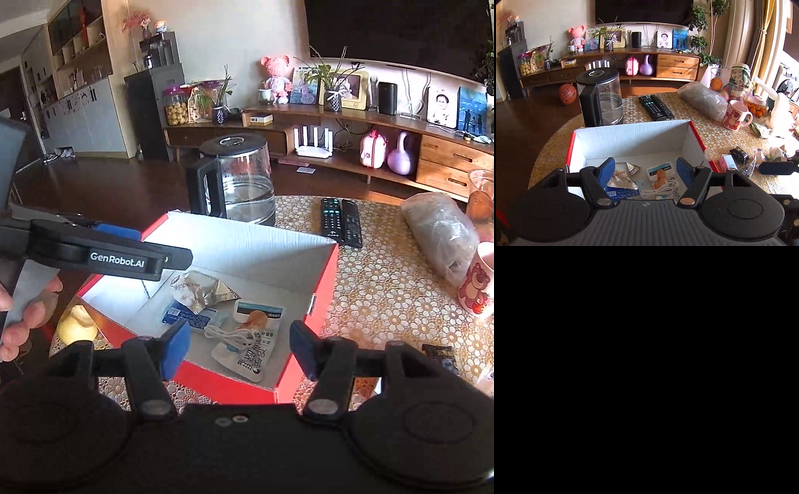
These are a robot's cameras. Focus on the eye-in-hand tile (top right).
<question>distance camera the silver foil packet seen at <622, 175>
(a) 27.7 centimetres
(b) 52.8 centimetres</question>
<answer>a</answer>
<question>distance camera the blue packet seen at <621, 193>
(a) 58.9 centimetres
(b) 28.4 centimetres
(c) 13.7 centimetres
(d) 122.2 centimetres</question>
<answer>b</answer>
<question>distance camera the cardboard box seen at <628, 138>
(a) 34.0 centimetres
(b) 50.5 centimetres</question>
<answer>a</answer>
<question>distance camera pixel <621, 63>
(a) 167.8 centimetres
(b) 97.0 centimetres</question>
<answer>a</answer>
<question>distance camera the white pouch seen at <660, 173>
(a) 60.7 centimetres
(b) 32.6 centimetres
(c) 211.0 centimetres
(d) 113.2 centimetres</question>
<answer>b</answer>
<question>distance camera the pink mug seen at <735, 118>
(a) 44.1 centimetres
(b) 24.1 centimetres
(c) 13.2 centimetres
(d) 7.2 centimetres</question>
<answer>a</answer>
